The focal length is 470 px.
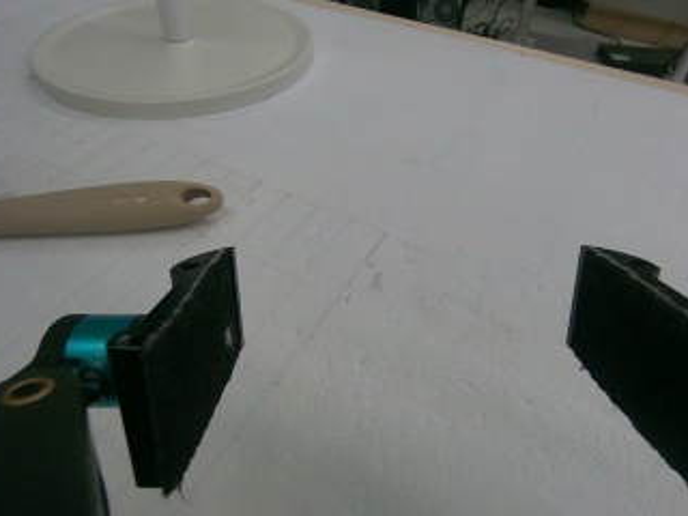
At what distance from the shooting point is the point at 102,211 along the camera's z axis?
21.4 centimetres

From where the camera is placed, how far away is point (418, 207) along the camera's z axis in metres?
0.246

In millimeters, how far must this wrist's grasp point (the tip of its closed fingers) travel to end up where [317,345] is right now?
81

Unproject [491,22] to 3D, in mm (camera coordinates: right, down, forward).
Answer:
(611, -976, 1909)

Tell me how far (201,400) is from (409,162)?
220 mm

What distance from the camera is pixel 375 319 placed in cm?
19.5

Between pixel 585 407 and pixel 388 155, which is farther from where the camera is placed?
pixel 388 155

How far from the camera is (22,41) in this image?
383mm

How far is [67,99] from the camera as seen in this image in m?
0.307

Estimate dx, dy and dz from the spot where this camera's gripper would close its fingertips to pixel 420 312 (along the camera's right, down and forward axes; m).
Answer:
(0.021, 0.017, 0.085)

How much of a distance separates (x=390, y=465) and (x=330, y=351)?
4.8 cm

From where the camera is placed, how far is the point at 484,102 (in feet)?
1.084

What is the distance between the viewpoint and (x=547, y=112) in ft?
1.053

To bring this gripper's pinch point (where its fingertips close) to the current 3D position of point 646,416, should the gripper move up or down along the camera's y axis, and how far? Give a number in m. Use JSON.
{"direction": "down", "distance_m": 0.021}

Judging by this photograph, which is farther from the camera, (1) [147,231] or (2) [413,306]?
(1) [147,231]

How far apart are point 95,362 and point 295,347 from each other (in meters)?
0.114

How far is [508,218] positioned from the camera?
0.241 meters

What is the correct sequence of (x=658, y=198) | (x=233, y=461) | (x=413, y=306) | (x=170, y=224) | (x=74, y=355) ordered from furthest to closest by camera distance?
(x=658, y=198), (x=170, y=224), (x=413, y=306), (x=233, y=461), (x=74, y=355)

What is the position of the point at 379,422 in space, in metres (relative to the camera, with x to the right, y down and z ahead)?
(0.013, 0.058, 0.163)

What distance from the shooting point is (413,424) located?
0.163 metres

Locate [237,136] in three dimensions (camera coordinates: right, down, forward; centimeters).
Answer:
(-6.6, -7.5, 29.1)

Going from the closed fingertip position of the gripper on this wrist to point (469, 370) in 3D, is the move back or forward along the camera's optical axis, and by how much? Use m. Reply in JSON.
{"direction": "forward", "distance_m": 0.066}

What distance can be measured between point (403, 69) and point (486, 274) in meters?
0.215

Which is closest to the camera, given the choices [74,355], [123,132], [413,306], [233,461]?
[74,355]

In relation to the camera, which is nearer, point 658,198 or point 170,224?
point 170,224

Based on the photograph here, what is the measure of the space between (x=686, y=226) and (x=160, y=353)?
271 millimetres

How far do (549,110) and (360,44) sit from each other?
0.168m
